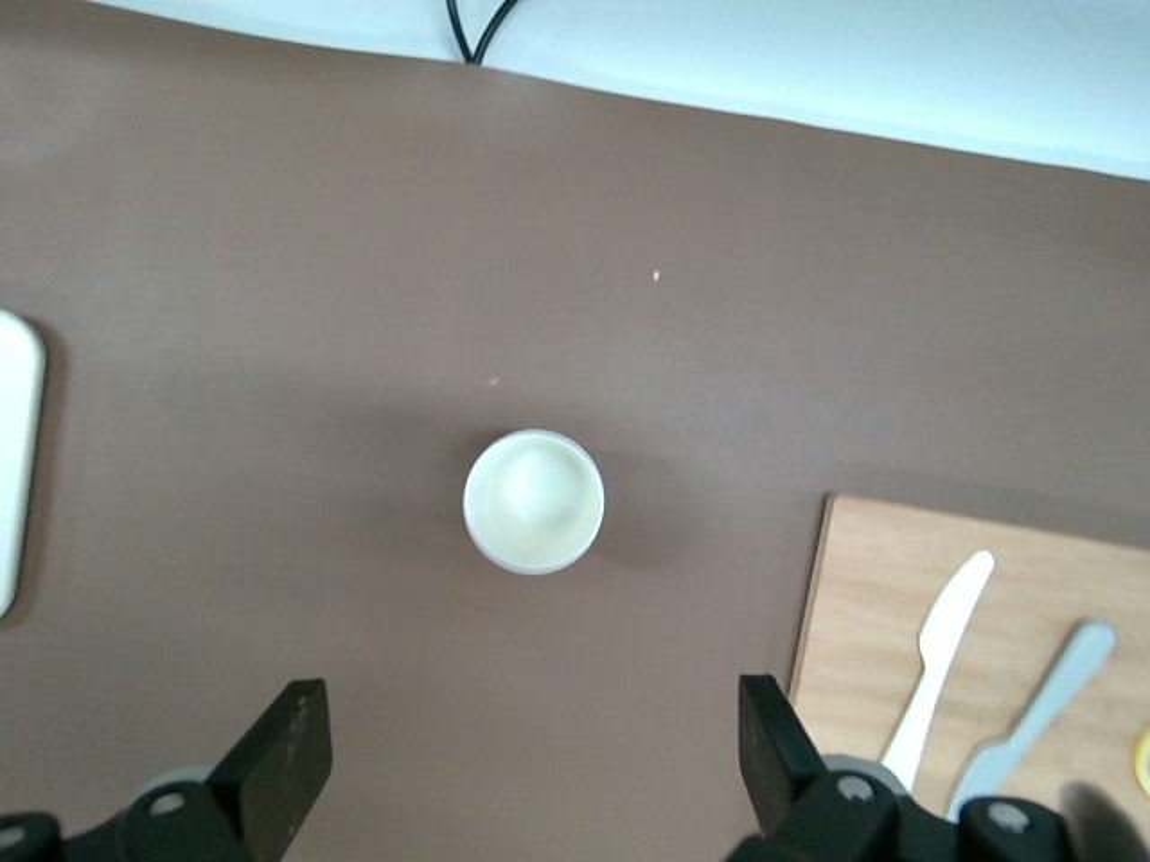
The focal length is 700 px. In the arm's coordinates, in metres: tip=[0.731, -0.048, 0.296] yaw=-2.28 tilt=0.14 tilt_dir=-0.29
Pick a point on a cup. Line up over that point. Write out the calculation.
Cup: at (557, 516)
Going straight down, the gripper lands at: (580, 539)
Offset right in the image ~ -0.015 m
Offset up in the image ~ 0.011 m
Image right, in the arm's axes = (cos(yaw), sin(yaw)) = (cos(-2.28), sin(-2.28)) = (-0.651, -0.759)
Image up, in the arm's axes = (-sin(yaw), cos(yaw)) = (0.759, -0.651)
Move = offset right * image right + offset up * image up = -0.015 * (-0.651, -0.759) + 0.011 * (0.759, -0.651) = (0.018, 0.004) m
New position = tip + move = (0.731, -0.048) + (0.018, 0.004) = (0.749, -0.044) m
Distance to move = sqrt(0.018**2 + 0.004**2) = 0.018 m
Already lined up (within 0.02 m)? 0.018 < 0.02, so yes
